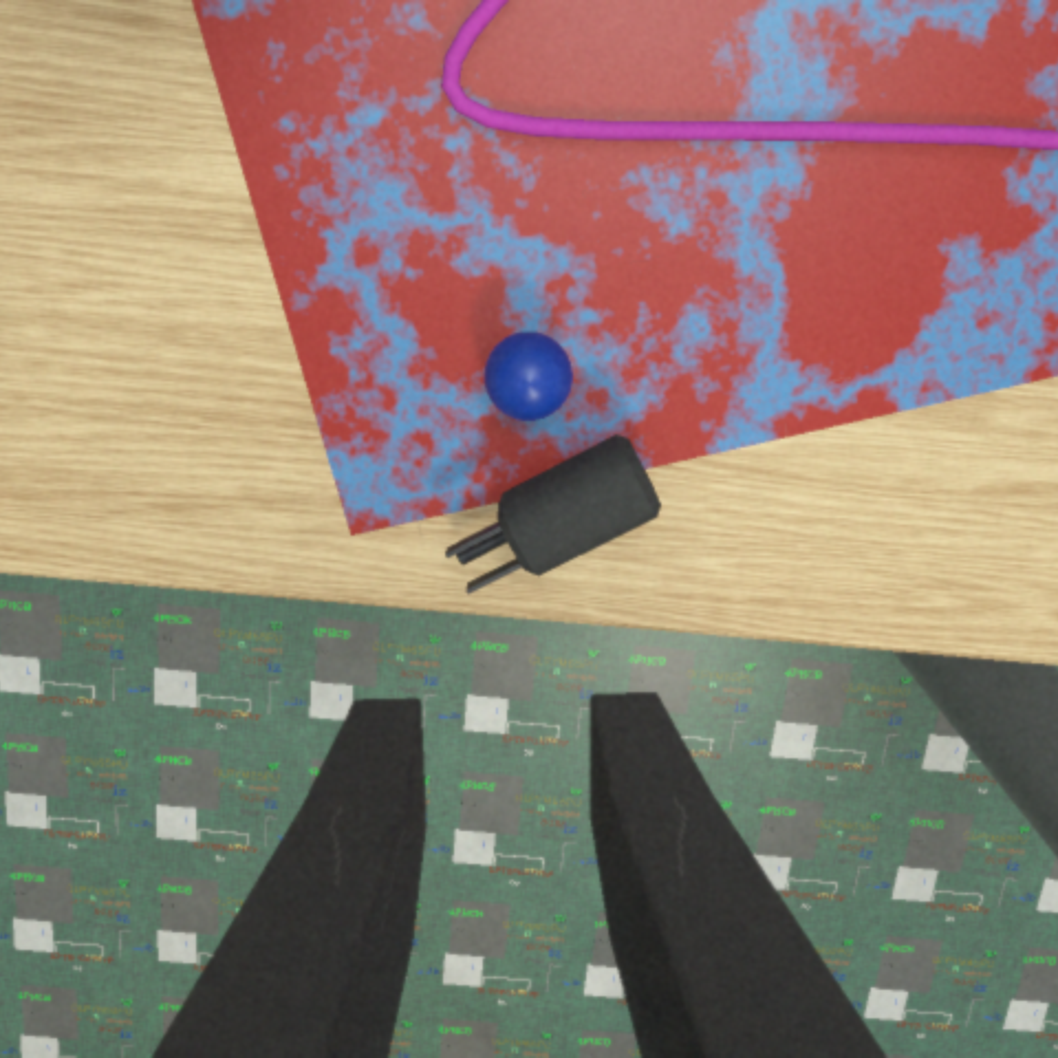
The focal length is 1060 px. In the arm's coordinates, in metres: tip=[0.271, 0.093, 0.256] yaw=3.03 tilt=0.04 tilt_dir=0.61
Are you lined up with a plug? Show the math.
Plug: at (565, 512)
Spot straight below the gripper: (518, 416)
Gap right in the picture ≈ 0.012 m
Gap up in the picture ≈ -0.022 m
Picture right, in the arm's axes = (cos(yaw), sin(yaw)) = (cos(3.03), sin(3.03)) = (-0.994, 0.111)
Picture up, in the arm's axes = (-sin(yaw), cos(yaw)) = (-0.111, -0.994)
Move = gap right · picture right + gap up · picture up = 0.012 · (-0.994, 0.111) + (-0.022) · (-0.111, -0.994) = (-0.009, 0.023) m
Goal = tip + move = (0.271, 0.093) + (-0.009, 0.023) = (0.262, 0.116) m
Length of the move = √((-0.009)² + 0.023²) = 0.025 m
Lined up (within 0.02 m)? 0.025 ≥ 0.02, so no
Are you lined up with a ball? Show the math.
Ball: at (527, 375)
Spot straight below the gripper: (518, 416)
Gap right in the picture ≈ 0.003 m
Gap up in the picture ≈ 0.016 m
Picture right, in the arm's axes = (cos(yaw), sin(yaw)) = (cos(3.03), sin(3.03)) = (-0.994, 0.111)
Picture up, in the arm's axes = (-sin(yaw), cos(yaw)) = (-0.111, -0.994)
Move = gap right · picture right + gap up · picture up = 0.003 · (-0.994, 0.111) + 0.016 · (-0.111, -0.994) = (-0.005, -0.016) m
Goal = tip + move = (0.271, 0.093) + (-0.005, -0.016) = (0.266, 0.077) m
Length of the move = √((-0.005)² + (-0.016)²) = 0.017 m
Lined up (within 0.02 m)? 0.017 < 0.02, so yes
